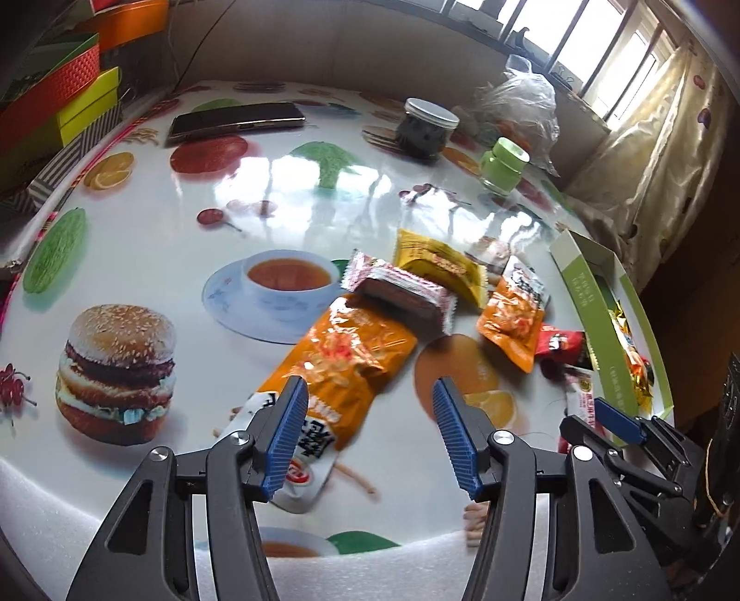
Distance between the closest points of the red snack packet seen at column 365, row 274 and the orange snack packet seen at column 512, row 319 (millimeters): 20
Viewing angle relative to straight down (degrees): 37
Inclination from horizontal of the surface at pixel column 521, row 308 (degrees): 3
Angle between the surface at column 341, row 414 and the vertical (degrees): 73
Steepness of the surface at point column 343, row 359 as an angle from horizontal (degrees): 5
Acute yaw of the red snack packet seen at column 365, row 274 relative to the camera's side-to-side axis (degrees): 17
